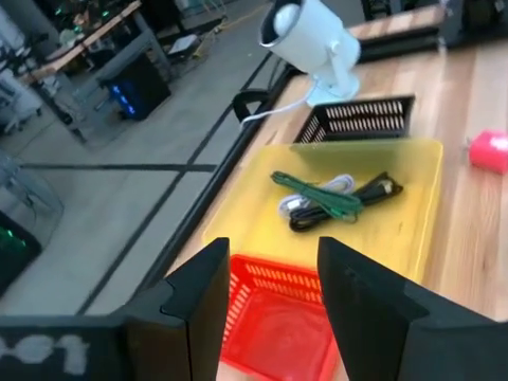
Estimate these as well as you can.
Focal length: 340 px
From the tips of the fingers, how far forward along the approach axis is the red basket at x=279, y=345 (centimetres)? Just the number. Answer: 18.6
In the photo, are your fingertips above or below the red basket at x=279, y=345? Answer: Above
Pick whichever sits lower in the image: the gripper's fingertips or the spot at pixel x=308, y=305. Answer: The spot at pixel x=308, y=305
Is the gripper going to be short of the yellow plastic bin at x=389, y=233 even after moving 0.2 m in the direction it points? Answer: Yes
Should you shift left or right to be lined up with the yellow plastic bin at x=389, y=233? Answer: right
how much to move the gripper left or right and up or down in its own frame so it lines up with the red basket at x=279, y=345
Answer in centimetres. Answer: 2.5 to the right, then 21.7 down
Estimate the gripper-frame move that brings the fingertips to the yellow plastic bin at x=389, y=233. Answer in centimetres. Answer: 15.7 to the right, then 12.4 down, then 26.2 forward
